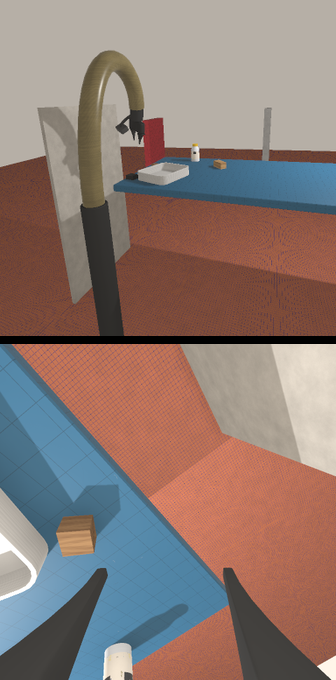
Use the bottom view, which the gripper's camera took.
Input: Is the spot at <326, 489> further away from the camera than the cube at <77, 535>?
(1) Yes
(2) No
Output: 1
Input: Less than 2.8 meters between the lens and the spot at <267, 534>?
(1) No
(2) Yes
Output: 2
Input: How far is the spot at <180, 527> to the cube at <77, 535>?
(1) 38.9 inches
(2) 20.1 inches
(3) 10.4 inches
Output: 1
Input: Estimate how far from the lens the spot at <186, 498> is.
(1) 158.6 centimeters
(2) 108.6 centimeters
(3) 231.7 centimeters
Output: 2
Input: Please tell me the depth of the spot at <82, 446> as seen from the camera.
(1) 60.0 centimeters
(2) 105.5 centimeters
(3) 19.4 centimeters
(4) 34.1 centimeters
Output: 3
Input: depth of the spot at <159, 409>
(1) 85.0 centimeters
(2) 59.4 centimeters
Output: 1
